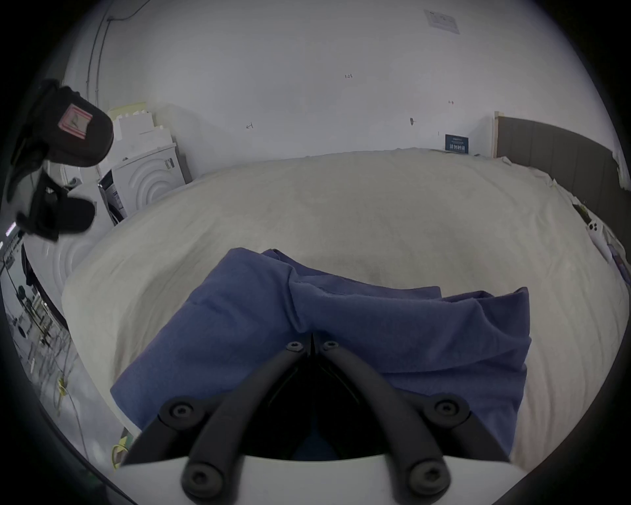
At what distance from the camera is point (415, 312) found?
9.6cm

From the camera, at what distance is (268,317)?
10.6 centimetres

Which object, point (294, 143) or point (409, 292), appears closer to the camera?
point (409, 292)

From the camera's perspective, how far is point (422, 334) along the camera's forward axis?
9.0cm

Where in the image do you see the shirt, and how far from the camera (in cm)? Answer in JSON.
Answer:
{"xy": [358, 327], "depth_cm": 9.7}

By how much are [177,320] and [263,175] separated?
585 millimetres

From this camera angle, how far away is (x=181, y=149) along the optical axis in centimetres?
107.8

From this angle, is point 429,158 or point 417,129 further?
point 417,129

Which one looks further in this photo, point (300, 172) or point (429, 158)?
point (429, 158)

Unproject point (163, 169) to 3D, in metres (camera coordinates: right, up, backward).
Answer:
(-1.021, 0.563, -0.898)

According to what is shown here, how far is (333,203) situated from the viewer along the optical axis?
296 mm

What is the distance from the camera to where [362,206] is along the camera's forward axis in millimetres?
275

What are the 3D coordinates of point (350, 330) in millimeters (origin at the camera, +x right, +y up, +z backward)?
(19, -43, -97)

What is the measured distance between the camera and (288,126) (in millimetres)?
946

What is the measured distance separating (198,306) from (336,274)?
0.380 ft

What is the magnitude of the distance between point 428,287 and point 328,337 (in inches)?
3.78

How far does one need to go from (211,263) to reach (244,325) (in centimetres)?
14.3

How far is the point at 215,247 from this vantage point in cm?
23.8
